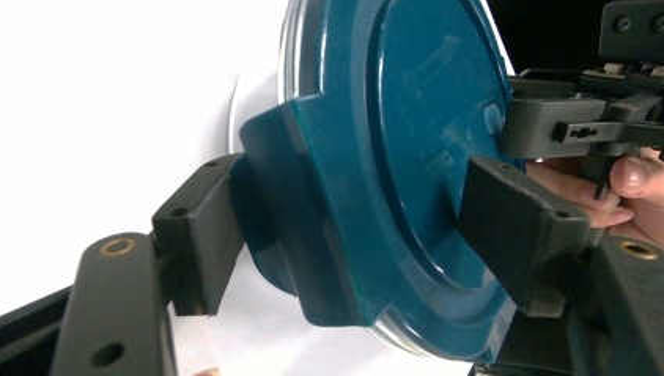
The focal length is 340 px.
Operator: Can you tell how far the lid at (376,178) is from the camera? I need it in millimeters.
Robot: Depth: 86 mm.
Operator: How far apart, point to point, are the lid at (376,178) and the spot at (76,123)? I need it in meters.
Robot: I get 0.095 m.
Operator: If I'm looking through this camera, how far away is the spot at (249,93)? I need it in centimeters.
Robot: It's roughly 15.6 cm from the lens.
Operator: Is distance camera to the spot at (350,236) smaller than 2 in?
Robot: no
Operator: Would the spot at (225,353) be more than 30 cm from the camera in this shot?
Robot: no
